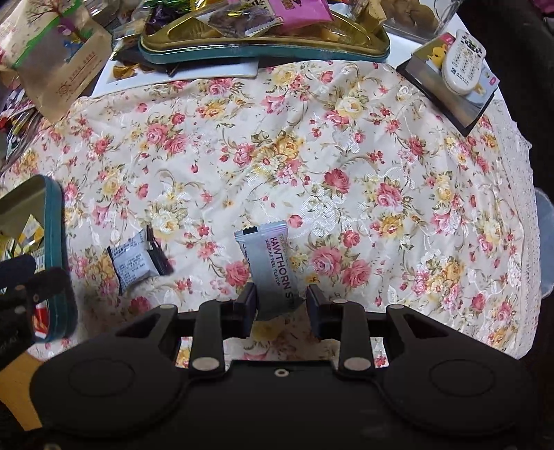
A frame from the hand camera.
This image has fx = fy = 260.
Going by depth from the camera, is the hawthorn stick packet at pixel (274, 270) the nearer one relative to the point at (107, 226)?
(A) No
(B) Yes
(B) Yes
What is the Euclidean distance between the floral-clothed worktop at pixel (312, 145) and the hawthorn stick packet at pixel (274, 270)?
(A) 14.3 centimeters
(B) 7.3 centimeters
(A) 14.3 centimeters
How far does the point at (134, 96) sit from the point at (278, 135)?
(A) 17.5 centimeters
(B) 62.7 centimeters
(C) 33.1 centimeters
(A) 17.5 centimeters
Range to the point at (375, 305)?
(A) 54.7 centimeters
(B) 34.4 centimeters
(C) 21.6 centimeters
(C) 21.6 centimeters
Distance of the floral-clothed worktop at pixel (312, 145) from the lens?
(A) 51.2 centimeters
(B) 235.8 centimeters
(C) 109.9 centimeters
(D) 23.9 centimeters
(D) 23.9 centimeters
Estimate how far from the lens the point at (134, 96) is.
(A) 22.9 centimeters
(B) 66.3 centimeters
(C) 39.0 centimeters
(A) 22.9 centimeters
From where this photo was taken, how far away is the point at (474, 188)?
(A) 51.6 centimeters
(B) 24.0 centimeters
(B) 24.0 centimeters
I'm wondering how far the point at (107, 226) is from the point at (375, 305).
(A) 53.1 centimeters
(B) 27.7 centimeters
(B) 27.7 centimeters
